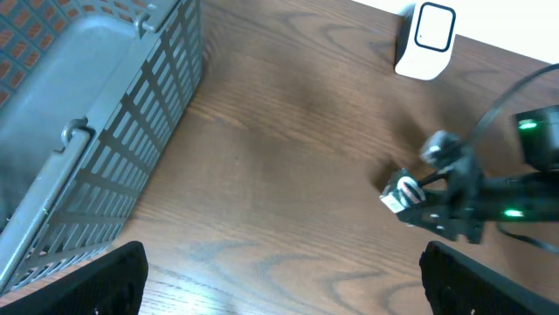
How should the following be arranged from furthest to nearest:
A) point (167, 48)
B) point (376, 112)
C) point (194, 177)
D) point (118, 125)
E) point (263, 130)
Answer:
point (376, 112), point (263, 130), point (194, 177), point (167, 48), point (118, 125)

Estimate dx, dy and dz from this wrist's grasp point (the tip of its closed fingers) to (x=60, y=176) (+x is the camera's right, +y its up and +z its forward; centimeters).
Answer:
(-16.6, 1.9, 11.8)

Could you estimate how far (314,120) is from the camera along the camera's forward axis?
0.532 m

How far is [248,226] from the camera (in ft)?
1.530

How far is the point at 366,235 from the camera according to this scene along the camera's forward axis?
0.488 metres

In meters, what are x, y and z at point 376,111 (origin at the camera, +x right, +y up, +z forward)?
(0.187, 0.089, 0.554)

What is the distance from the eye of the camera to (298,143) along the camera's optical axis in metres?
0.516

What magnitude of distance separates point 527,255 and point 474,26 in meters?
0.470

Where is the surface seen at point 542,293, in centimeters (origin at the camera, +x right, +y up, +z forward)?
(46.7, -24.3, 50.4)

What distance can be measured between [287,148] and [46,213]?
358 mm

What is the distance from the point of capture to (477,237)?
360 millimetres

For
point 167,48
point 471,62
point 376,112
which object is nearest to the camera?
point 167,48

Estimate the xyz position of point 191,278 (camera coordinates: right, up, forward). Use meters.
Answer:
(-0.138, -0.186, 0.435)

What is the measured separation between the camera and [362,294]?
463mm

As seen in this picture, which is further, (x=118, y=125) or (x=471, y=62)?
(x=471, y=62)

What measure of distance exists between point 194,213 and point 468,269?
0.436m

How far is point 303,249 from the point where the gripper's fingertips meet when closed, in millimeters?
393

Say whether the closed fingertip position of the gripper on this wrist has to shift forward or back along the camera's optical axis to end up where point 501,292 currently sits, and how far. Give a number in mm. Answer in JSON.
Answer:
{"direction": "back", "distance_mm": 33}

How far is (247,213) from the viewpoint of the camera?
472 mm

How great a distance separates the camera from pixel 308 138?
1.708 ft

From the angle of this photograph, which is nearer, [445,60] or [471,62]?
[445,60]

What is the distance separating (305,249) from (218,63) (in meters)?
0.371

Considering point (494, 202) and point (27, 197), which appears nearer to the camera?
point (27, 197)

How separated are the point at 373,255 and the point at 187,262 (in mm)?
306

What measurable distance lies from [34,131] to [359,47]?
60.4 cm

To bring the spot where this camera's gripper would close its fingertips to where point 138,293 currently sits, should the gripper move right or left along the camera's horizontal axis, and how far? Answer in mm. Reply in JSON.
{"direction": "left", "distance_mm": 47}

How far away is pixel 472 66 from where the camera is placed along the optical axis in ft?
2.021
